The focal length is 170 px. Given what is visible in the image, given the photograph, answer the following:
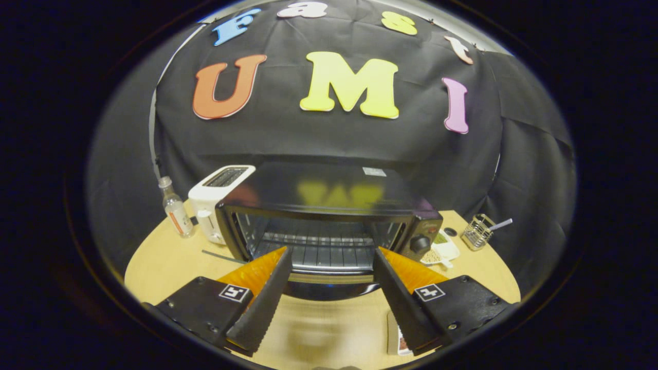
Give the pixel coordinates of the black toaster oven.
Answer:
(329, 192)

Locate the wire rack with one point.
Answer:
(318, 247)

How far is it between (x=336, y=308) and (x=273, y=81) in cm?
74.5

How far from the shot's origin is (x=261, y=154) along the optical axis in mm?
534

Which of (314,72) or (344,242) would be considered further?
(314,72)

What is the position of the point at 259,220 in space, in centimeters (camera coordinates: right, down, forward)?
(-14.0, 7.1, 28.4)

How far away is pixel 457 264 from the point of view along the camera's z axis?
281 millimetres

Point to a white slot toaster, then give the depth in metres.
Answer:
(214, 198), 0.240 metres

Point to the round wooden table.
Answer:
[164,261]

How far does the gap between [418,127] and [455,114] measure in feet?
0.728

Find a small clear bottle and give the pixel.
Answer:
(176,208)

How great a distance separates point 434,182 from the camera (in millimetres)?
628

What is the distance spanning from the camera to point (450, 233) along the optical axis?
40.0 centimetres

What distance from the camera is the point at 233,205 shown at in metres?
0.174

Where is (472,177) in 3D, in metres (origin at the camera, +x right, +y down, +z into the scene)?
(0.716, -0.057, 0.623)

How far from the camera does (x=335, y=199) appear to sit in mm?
212

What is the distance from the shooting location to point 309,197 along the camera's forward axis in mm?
210

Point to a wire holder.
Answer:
[478, 231]

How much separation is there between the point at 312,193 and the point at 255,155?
1.382 ft

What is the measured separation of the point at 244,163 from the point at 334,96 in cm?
42.2

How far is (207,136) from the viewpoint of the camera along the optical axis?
478 mm

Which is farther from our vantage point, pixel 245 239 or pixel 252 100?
pixel 252 100

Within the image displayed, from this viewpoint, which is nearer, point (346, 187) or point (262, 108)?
point (346, 187)
